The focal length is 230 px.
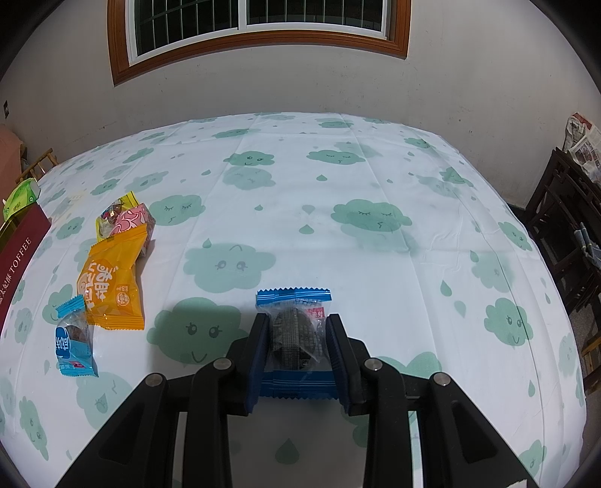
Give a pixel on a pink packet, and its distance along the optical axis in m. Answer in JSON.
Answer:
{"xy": [132, 222], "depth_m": 0.155}

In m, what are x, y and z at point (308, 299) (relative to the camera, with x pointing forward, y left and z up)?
(0.126, -0.007, -0.022)

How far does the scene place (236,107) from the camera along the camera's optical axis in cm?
93.0

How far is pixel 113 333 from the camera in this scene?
0.118 m

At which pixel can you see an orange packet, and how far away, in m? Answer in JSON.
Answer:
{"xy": [111, 283], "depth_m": 0.118}

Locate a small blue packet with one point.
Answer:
(73, 344)

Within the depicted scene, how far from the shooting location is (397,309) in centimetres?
13.6

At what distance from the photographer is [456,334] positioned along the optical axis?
12.2 centimetres

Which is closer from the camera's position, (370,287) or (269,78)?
(370,287)

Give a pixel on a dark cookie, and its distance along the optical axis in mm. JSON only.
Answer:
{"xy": [295, 332], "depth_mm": 106}

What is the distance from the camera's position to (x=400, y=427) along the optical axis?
46 mm

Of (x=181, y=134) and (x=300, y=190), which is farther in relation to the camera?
(x=181, y=134)

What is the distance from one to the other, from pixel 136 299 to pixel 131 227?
0.211 ft

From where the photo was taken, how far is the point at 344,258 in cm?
16.3

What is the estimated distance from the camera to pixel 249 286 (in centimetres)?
14.7

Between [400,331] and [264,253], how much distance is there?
4.19 inches

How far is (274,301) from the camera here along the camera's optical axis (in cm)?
12.6

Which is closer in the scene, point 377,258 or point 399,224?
point 377,258

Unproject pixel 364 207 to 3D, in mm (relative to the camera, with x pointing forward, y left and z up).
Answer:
(203, -63, 49)

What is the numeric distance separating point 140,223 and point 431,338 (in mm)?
235

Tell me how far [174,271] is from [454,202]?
0.294 metres
